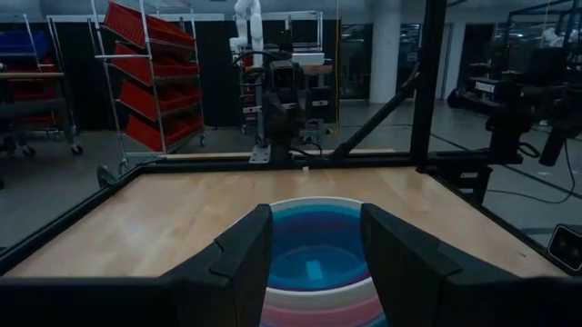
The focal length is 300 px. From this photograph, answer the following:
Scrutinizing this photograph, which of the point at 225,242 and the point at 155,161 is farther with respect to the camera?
the point at 155,161

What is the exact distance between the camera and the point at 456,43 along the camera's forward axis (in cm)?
481.1

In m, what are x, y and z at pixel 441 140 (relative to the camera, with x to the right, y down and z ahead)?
(1.793, -0.318, 3.547)

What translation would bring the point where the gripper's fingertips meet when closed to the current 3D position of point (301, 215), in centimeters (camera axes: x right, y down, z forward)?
(-0.2, 3.0, 18.3)

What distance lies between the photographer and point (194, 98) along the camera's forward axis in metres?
3.465

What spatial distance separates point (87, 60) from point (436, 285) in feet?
15.612

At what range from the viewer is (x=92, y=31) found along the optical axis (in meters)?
3.649

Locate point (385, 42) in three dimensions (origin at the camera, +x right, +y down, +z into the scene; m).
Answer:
(1.551, -2.103, 4.949)

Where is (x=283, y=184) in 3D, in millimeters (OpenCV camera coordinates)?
(-23, 42, 676)

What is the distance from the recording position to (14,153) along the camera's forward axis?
361.5cm

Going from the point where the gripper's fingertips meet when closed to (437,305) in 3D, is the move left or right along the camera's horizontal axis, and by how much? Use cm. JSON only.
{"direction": "right", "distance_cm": 2.0}

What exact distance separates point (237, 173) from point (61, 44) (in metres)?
4.332

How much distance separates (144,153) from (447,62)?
4.823m

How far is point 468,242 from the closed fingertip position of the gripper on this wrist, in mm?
424

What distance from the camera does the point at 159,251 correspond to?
434 mm

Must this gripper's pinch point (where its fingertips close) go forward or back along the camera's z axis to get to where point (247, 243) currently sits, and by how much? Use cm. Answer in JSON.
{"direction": "back", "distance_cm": 3.7}

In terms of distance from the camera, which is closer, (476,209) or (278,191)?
(476,209)

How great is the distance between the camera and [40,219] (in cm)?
209.4

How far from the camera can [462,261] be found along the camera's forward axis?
64mm

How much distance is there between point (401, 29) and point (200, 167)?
17.014 feet

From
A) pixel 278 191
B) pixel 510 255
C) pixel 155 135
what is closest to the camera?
pixel 510 255

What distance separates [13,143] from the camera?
344.7 centimetres

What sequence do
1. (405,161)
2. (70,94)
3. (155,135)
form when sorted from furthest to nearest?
(70,94), (155,135), (405,161)

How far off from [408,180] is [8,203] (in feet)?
10.131

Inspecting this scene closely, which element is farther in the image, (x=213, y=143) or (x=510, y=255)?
(x=213, y=143)

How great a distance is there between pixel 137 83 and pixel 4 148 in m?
2.034

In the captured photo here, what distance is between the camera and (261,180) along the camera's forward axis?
0.712 m
